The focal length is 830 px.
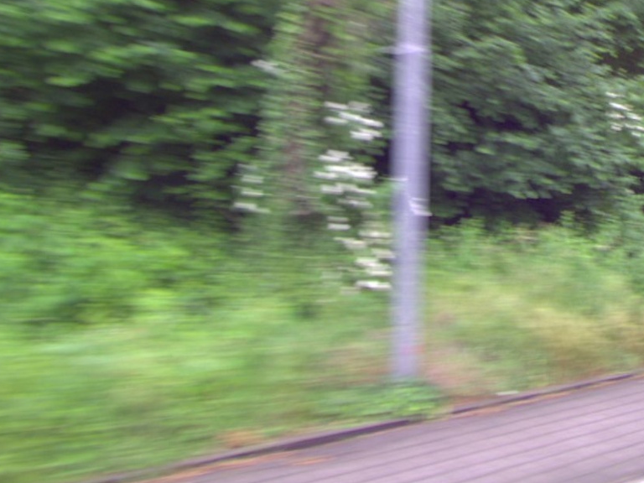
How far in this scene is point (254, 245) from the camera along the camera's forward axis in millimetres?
8228

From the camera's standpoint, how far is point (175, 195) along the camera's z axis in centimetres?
981

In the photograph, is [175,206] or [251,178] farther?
[175,206]

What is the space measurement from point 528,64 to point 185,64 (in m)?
5.11

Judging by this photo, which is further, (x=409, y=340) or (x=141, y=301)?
(x=141, y=301)

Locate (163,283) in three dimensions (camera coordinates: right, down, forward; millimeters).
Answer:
(-1481, 377, 8428)

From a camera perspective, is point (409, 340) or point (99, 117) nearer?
point (409, 340)

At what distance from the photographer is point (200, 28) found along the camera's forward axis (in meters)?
9.12

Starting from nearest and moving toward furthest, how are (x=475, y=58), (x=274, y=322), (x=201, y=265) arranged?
(x=274, y=322)
(x=201, y=265)
(x=475, y=58)

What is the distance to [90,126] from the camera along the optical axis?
998 cm

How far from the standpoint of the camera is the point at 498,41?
10766mm

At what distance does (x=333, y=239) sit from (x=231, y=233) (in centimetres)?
240

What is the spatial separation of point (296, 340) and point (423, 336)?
96 centimetres

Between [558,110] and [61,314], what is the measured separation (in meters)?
7.13

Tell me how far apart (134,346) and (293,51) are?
354cm

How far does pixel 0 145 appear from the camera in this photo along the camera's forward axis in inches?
390

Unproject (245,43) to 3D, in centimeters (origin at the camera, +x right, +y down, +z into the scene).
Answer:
(-79, -203, 907)

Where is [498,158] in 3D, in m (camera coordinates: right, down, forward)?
(2.30, -1.03, 10.61)

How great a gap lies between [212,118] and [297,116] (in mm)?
1509

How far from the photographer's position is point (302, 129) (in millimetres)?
7837

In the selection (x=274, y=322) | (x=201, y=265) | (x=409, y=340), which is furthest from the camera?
(x=201, y=265)

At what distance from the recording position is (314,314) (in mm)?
7679

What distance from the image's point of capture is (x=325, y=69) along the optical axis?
7966 mm
